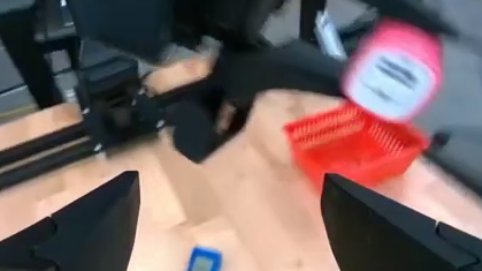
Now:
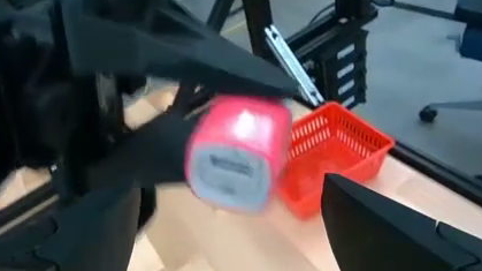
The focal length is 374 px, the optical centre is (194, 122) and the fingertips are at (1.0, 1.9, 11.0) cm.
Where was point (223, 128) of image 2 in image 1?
[395, 42]
